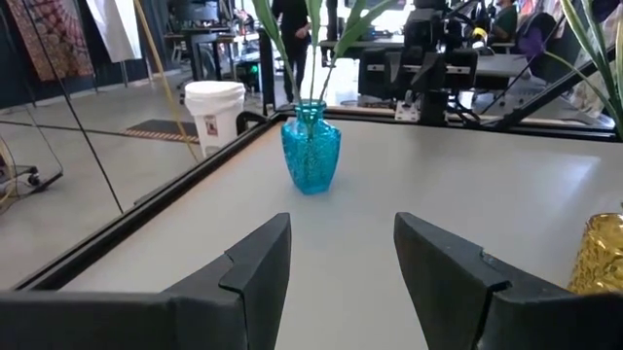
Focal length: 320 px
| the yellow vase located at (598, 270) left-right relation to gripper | Right |
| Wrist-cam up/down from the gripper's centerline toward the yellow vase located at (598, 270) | Down |
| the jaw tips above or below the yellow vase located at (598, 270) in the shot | Above |
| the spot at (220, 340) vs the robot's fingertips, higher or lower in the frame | Lower |
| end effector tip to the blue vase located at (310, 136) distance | 0.32 m |
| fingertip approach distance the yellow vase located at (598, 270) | 0.12 m |
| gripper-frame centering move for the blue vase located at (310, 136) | Left by 0.02 m, then down by 0.04 m |
